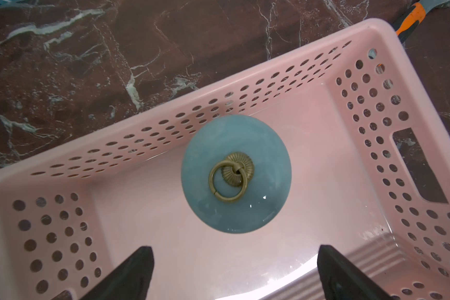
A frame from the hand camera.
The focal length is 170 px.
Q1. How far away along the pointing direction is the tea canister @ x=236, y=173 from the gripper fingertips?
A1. About 33 millimeters, forward only.

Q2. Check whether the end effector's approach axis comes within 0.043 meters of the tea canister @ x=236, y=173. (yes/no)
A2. yes

